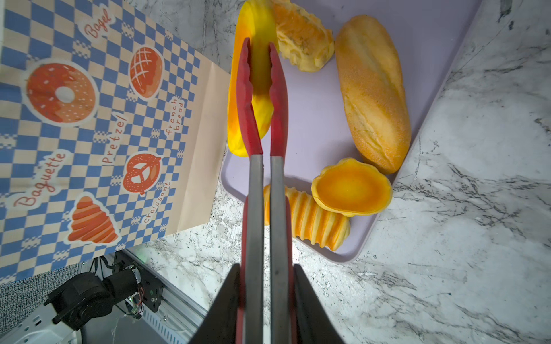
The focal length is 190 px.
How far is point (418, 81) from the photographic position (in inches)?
9.91

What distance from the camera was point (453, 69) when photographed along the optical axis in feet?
0.78

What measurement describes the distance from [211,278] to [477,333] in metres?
0.41

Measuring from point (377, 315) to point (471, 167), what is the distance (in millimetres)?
218

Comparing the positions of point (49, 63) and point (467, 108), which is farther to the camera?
point (467, 108)

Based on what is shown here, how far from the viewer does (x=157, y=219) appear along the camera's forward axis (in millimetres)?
299

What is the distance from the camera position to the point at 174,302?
0.45 m

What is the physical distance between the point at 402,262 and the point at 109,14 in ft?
1.39

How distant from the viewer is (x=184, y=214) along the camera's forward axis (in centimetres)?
34.4

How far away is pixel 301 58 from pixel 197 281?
17.86 inches

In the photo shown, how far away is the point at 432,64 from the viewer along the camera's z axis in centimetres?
24.6

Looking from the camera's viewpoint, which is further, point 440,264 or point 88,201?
point 440,264

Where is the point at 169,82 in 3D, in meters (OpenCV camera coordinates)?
(-0.127, -0.100, 0.249)

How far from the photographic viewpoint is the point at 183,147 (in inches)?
11.85

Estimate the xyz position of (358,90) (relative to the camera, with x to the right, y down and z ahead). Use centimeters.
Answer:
(11.2, -8.8, 23.9)

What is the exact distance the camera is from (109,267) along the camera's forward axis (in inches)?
20.42

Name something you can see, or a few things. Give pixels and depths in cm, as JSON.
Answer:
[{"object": "crusty pastry", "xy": [304, 44], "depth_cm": 27.7}, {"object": "long loaf", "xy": [372, 89], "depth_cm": 22.9}, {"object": "glossy yellow bun", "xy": [260, 74], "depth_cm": 12.8}, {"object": "tart shell", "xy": [351, 185], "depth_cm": 23.8}, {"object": "ribbed roll", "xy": [316, 220], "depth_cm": 26.2}]

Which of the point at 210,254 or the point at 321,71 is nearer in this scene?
the point at 321,71
